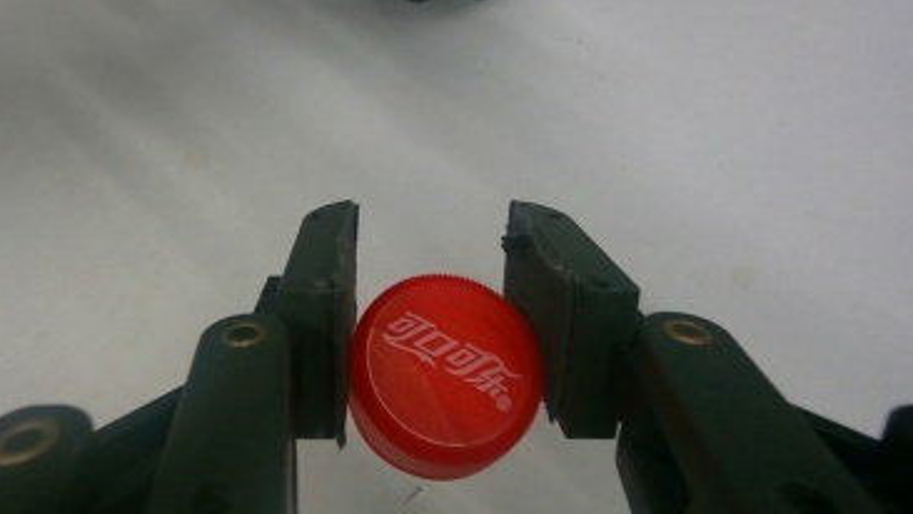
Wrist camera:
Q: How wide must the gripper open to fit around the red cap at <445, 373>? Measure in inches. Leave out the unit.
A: 1.0
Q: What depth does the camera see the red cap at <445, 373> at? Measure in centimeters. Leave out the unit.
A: 6.9
